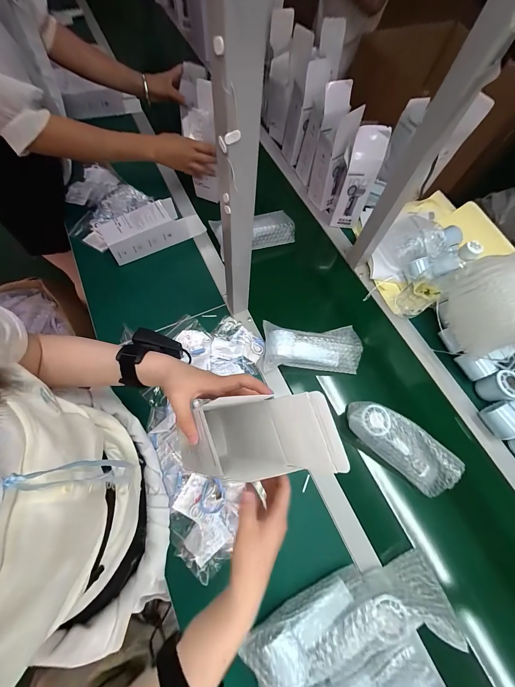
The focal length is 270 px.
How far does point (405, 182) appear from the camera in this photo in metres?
0.477

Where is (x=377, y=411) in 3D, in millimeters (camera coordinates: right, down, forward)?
(226, 126, 519)

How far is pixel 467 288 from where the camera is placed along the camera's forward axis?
532 millimetres

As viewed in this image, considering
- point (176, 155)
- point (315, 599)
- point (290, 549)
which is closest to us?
point (315, 599)

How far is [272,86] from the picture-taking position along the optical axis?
2.596 ft

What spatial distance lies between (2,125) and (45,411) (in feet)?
1.792

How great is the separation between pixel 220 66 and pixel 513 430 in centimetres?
72.9

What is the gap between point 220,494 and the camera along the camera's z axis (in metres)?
0.477

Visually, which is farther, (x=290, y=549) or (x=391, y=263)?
(x=391, y=263)

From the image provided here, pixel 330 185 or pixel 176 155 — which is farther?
pixel 330 185

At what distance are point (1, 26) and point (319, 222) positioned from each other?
0.736m

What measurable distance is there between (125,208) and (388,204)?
0.644 metres

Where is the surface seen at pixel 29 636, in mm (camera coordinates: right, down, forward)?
(-147, 188, 174)

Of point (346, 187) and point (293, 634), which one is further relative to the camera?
point (346, 187)

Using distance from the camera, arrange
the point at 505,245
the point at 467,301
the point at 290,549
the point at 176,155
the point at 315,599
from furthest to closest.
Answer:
the point at 505,245 → the point at 176,155 → the point at 467,301 → the point at 290,549 → the point at 315,599

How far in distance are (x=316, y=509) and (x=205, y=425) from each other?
371mm

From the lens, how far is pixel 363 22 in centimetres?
80.1

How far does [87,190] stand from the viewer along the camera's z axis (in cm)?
73.9

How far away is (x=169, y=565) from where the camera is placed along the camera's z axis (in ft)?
1.482

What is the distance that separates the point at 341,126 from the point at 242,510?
2.414ft

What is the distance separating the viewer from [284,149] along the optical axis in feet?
2.813

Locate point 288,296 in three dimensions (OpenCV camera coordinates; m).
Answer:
(0.119, -0.186, 1.049)

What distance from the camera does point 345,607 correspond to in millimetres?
406
